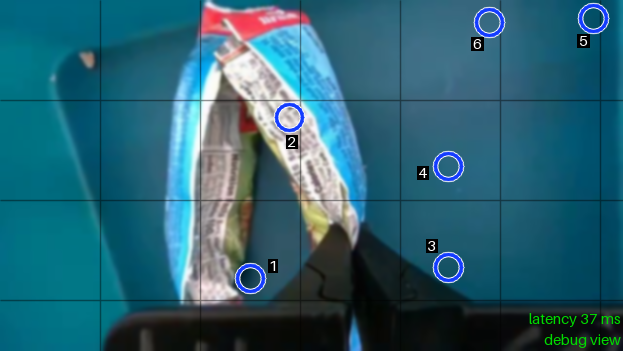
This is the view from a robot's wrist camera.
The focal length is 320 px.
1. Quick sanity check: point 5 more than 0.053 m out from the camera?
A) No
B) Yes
B)
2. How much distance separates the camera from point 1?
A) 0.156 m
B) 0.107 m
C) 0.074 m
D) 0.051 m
A)
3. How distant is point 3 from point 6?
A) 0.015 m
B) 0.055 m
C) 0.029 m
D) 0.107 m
D)
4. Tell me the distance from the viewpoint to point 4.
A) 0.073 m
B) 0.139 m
B)
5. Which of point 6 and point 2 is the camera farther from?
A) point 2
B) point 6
B)
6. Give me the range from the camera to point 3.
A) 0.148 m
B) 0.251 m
A)
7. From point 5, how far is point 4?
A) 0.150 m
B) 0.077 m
B)
